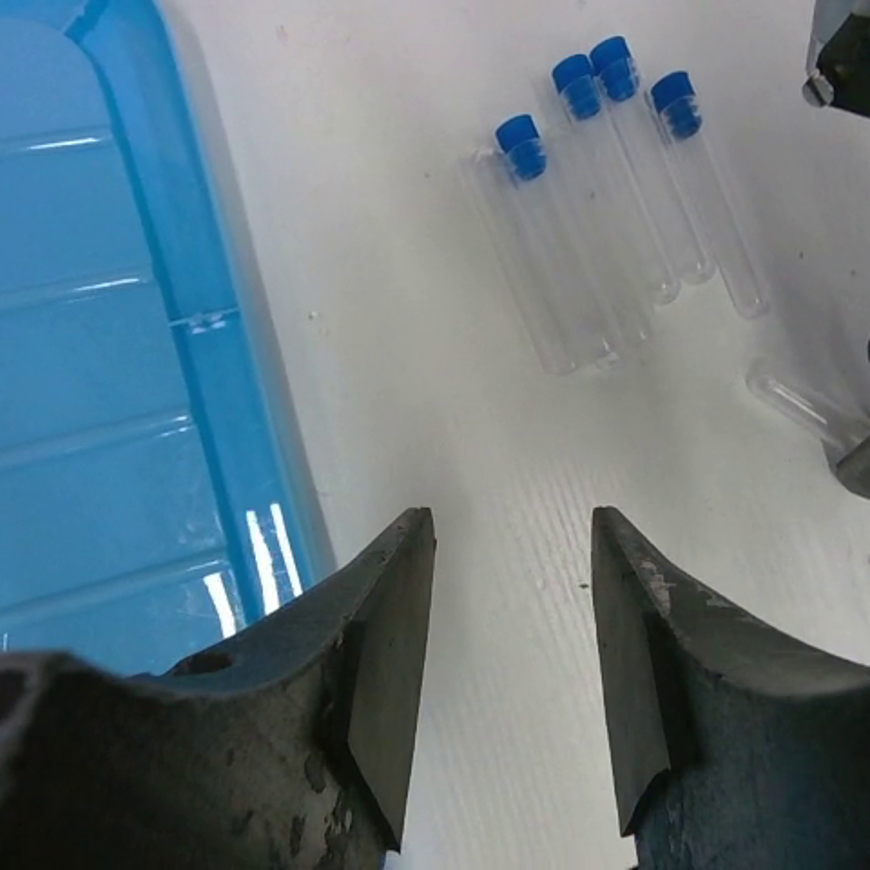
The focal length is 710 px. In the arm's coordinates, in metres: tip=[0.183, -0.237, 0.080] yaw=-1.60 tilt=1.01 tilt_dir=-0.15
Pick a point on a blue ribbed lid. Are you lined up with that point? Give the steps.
Blue ribbed lid: at (673, 89)
Where the gripper would land if lowered straight down: (468, 524)
Gap right in the picture ≈ 0.065 m
Gap up in the picture ≈ 0.140 m
Picture right, in the arm's axes = (cos(yaw), sin(yaw)) = (cos(-1.60), sin(-1.60)) = (-0.029, -1.000)
Picture up, in the arm's axes = (-sin(yaw), cos(yaw)) = (1.000, -0.029)
Move = gap right · picture right + gap up · picture up = 0.065 · (-0.029, -1.000) + 0.140 · (1.000, -0.029) = (0.138, -0.069) m
Goal = tip + move = (0.183, -0.237) + (0.138, -0.069) = (0.321, -0.306) m
Distance to move = √(0.138² + (-0.069)²) = 0.154 m
Lined up (within 0.02 m)? 0.154 ≥ 0.02, so no
